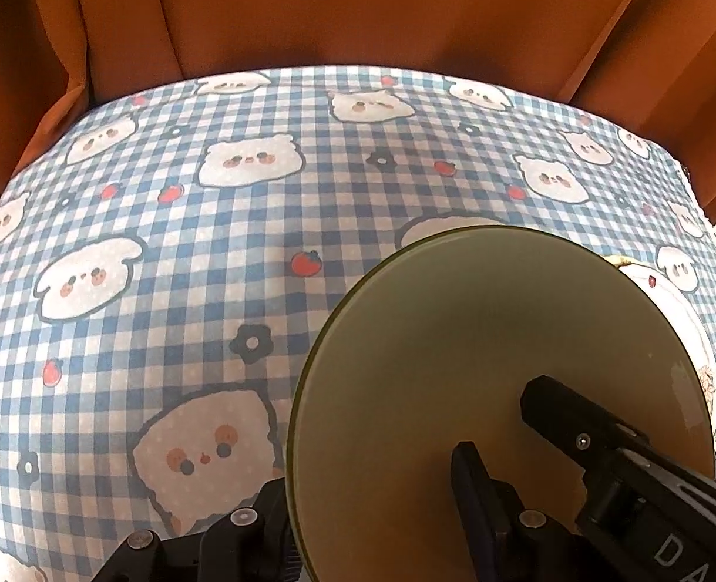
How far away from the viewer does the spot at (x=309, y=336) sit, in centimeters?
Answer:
roughly 23.7 cm
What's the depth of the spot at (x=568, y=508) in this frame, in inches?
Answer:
roughly 4.0 in
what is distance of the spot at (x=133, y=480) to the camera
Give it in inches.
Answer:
roughly 6.8 in
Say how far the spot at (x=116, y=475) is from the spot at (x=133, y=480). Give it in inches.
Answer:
roughly 0.6 in
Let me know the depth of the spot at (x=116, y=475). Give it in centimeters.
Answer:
roughly 17.3 cm
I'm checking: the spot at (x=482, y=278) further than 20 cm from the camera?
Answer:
nope
